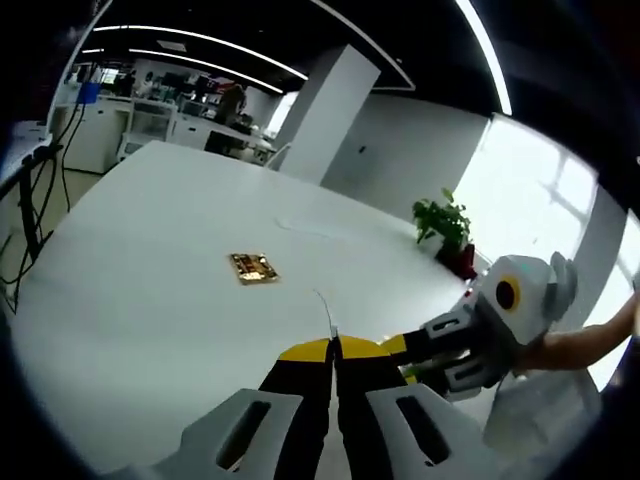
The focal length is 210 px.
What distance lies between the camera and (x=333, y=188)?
3674 millimetres

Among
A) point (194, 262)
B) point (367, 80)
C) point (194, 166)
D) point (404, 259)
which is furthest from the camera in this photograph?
point (367, 80)

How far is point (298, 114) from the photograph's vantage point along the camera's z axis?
2.54 metres

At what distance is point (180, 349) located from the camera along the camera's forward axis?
5.54 inches

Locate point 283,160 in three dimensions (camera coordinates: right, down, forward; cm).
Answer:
(-55.1, -105.8, 265.7)

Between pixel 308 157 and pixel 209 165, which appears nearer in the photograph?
pixel 209 165

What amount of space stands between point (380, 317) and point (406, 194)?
271.6 cm

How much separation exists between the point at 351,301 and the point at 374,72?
3.36 metres

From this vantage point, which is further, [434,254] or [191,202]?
[434,254]

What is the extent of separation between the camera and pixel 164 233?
0.831 ft

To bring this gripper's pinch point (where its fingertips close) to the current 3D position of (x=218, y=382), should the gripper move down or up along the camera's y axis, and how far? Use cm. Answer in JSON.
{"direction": "down", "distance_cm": 7.3}

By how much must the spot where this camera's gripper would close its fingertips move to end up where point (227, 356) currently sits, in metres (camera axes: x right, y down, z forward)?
(-0.090, 0.061, 0.040)

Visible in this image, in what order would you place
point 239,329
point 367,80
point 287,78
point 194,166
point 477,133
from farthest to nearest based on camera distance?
point 287,78
point 367,80
point 477,133
point 194,166
point 239,329

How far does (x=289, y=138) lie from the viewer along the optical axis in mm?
2606

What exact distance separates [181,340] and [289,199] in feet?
1.91

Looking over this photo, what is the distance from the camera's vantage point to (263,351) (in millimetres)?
191

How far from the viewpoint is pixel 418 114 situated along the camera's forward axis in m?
2.61

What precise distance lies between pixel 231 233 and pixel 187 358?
0.813 feet

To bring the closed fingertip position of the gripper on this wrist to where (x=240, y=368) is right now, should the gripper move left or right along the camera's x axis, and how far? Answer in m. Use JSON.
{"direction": "left", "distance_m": 0.076}

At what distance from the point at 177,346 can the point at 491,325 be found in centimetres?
28.1

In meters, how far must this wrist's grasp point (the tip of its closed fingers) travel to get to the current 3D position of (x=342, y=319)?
0.19

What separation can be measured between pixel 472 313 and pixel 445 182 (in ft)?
8.96

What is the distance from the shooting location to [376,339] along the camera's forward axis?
0.28 meters

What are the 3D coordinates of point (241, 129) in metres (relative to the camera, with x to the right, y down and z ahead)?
(-1.195, -1.583, 2.580)

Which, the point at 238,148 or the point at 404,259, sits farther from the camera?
the point at 238,148

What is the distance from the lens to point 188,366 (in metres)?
0.13

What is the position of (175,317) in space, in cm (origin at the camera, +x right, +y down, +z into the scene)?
(-15.1, 7.9, 16.5)
